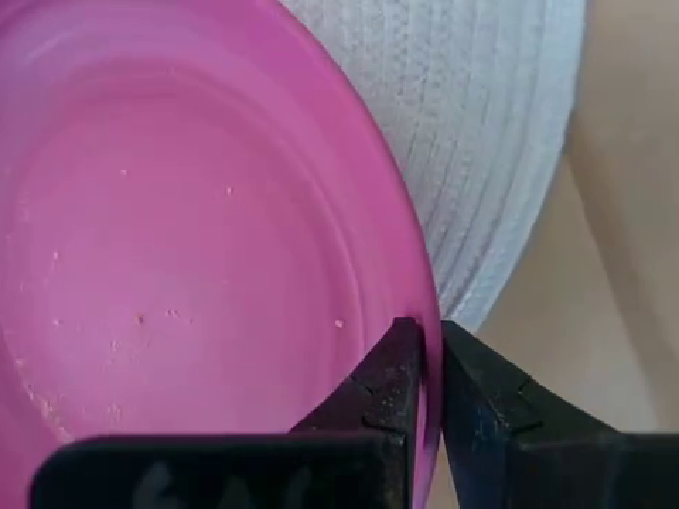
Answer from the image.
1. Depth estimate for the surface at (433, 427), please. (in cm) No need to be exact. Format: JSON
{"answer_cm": 9}
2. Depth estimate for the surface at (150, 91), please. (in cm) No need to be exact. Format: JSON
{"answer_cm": 14}
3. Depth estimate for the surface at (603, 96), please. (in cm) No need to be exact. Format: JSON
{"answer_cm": 10}
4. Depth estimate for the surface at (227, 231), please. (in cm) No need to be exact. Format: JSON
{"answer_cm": 14}
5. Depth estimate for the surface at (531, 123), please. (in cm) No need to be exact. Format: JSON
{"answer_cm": 11}
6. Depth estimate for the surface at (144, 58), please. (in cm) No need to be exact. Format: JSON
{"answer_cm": 13}
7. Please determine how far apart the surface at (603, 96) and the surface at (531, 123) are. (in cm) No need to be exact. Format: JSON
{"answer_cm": 2}
